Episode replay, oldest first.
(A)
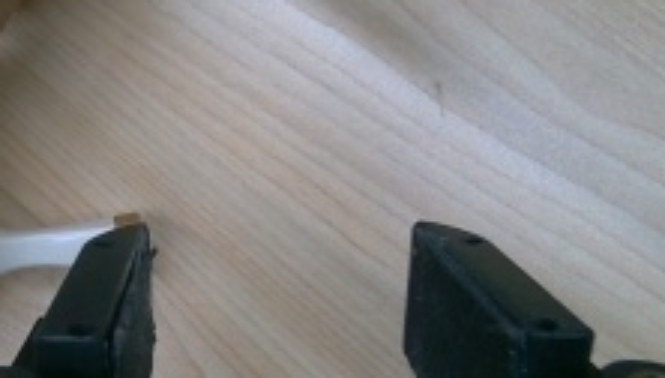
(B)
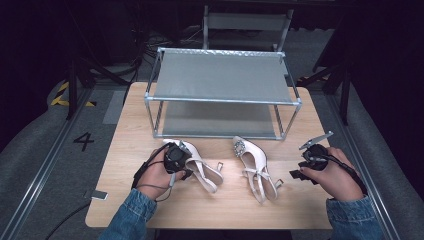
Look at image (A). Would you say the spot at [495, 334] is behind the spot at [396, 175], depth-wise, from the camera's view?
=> no
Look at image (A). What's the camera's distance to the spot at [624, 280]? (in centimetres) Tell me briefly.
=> Somewhere near 18.4cm.
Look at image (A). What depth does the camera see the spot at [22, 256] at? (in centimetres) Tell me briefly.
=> Around 14.4cm.
